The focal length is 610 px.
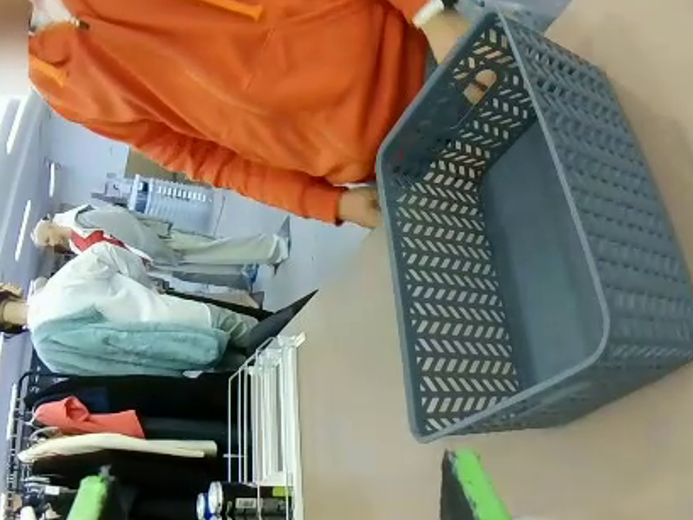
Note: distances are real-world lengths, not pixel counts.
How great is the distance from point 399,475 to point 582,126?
512 millimetres

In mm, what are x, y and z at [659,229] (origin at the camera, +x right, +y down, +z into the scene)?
(235, -23, 418)

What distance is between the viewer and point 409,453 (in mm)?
746

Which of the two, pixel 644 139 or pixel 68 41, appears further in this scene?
pixel 68 41

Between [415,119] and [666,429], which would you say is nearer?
[666,429]

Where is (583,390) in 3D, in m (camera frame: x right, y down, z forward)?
(0.169, 0.091, 0.406)

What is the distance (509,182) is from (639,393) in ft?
0.86

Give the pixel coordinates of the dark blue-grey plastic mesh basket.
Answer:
[549, 237]

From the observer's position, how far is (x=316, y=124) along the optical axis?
0.74m

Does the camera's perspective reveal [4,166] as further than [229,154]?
Yes

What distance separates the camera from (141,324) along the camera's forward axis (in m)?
2.12

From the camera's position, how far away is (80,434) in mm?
1773

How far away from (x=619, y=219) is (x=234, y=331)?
2044mm

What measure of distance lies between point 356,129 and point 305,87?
0.09m

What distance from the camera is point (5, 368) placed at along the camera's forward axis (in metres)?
4.74

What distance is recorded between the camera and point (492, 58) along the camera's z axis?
1.668 feet

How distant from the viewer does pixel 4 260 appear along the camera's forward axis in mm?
4795

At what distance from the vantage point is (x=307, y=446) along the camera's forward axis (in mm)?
1069
